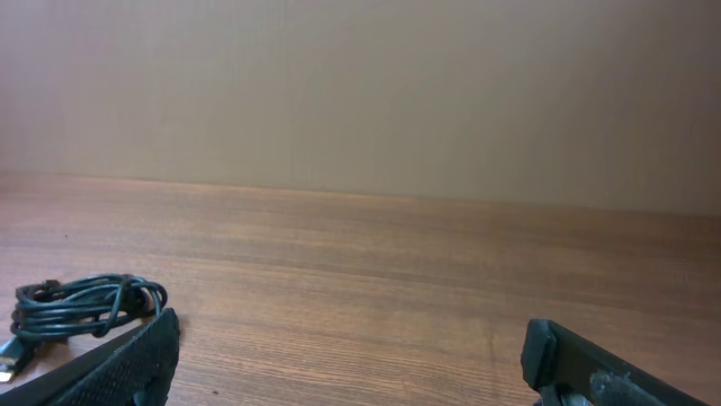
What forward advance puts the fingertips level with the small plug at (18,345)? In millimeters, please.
159 mm.
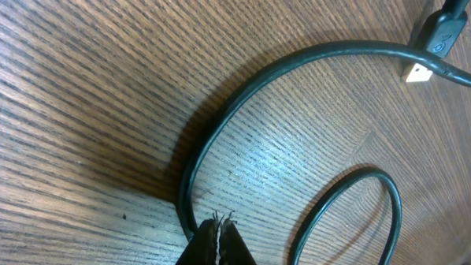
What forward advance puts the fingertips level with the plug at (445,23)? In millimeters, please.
55 mm.
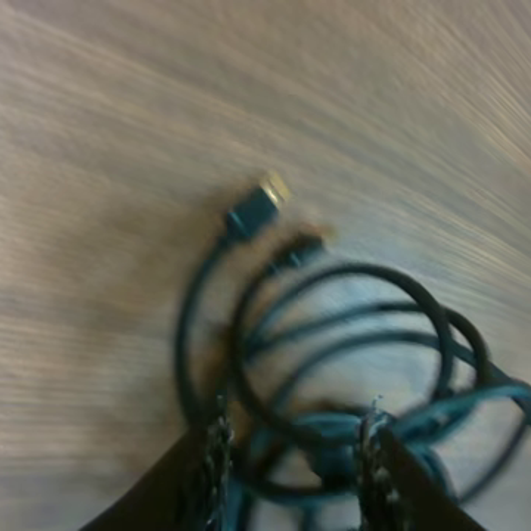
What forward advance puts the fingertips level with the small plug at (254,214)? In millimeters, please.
111 mm.
